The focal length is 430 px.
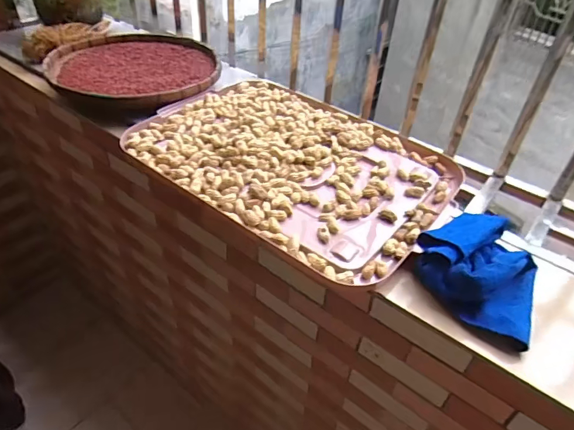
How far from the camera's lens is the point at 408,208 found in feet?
2.403

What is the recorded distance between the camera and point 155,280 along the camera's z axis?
1.176 meters

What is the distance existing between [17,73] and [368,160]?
0.905m

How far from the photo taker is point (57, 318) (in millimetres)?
1776

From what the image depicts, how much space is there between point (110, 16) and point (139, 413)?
4.433ft

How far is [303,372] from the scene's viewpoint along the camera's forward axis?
0.882m

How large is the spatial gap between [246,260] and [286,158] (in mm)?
207

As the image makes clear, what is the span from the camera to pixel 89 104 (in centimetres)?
91.9

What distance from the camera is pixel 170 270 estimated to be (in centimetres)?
107.1

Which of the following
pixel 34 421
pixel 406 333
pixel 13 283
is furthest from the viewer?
pixel 13 283

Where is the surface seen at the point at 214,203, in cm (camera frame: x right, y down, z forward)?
(-11.8, -1.9, 69.1)

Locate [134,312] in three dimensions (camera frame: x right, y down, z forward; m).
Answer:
(-0.530, 0.341, 1.482)

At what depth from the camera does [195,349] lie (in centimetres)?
128.7

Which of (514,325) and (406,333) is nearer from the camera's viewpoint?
(514,325)

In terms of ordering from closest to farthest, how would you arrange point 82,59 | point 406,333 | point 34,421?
point 406,333, point 82,59, point 34,421

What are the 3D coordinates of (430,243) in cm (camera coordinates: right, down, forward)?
(20.5, 4.0, 60.6)

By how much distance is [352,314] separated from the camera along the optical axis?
67.4 cm

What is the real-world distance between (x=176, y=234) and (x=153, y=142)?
22.3 centimetres

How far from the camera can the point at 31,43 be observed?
3.591ft

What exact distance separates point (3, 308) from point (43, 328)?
0.171m

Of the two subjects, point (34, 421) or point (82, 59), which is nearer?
point (82, 59)

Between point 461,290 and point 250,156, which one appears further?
point 250,156

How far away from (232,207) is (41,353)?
1.554m
